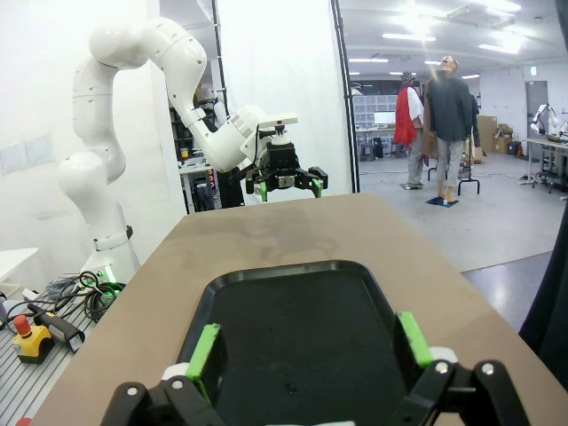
Is the spot at [324, 359] nearer than 0.2 m to the camera or not?
Nope
How far is the spot at [337, 190] from where the picture was taken?
~2.39 m
Could you check which is nearer to the camera, the spot at [261, 83] or the spot at [418, 38]?
The spot at [261, 83]
Is the spot at [248, 150] nearer the camera than the spot at [400, 201] is?
Yep
Would you say the spot at [422, 18] sits under 1.4 m away from the camera?
Nope
